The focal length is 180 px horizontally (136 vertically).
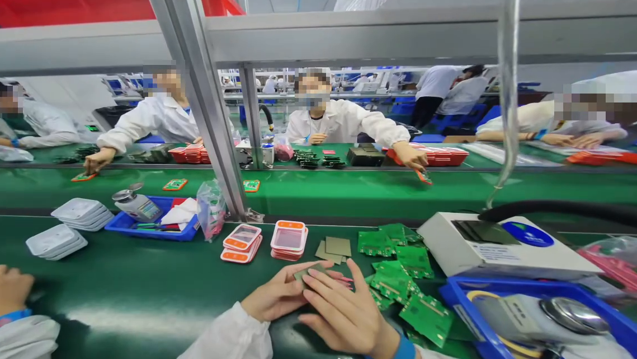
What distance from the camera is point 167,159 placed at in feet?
2.394

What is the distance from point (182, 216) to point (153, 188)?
0.690m

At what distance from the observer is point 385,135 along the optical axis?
0.807 metres

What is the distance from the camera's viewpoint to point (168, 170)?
29.72 inches

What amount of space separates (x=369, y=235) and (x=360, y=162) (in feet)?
1.507

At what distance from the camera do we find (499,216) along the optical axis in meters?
0.451

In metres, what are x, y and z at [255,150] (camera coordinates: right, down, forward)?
(-0.243, -0.147, 0.654)

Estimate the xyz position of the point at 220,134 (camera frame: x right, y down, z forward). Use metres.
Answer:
(-0.158, -0.097, 0.262)

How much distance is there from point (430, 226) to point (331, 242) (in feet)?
0.727

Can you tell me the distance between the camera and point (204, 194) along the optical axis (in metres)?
0.316

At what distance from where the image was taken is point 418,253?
43.8 cm

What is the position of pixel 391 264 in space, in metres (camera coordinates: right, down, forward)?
(0.141, 0.229, 0.411)

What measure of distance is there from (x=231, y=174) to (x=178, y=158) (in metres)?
0.640

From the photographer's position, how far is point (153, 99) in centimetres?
78.0

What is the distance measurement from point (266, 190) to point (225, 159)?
63.6cm

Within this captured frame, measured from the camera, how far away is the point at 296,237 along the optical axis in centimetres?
35.5

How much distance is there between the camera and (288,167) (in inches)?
30.51

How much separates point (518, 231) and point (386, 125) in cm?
62.5
